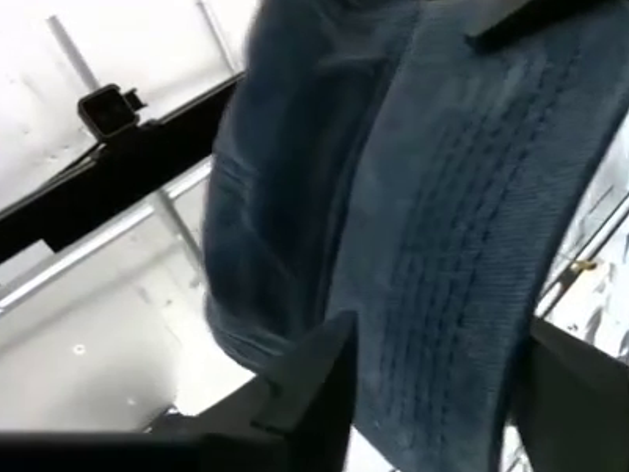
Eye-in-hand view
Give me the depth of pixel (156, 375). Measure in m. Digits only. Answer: 2.27
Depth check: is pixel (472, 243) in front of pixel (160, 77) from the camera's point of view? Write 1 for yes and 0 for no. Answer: 1
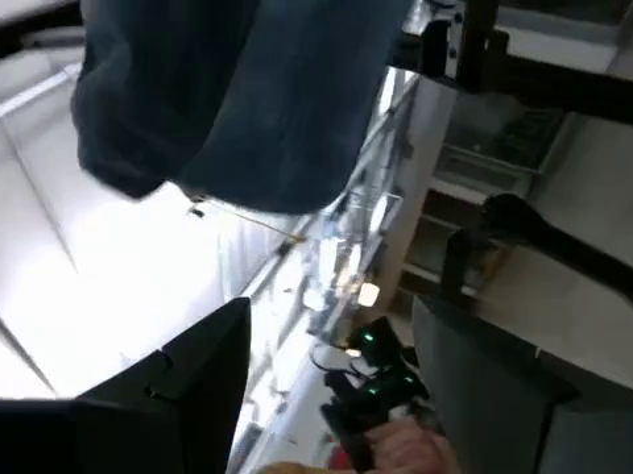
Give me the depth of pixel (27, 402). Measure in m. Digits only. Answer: 0.03
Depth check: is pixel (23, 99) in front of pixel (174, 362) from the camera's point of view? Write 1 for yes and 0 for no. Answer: 0
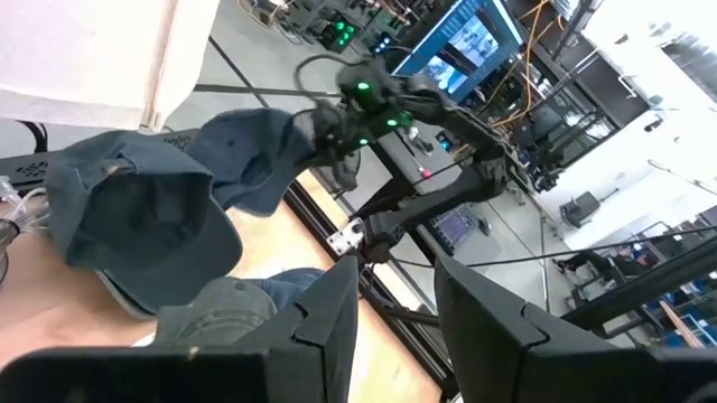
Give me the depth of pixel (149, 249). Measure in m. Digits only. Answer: 0.49
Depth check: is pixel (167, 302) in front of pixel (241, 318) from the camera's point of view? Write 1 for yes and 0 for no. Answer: 0
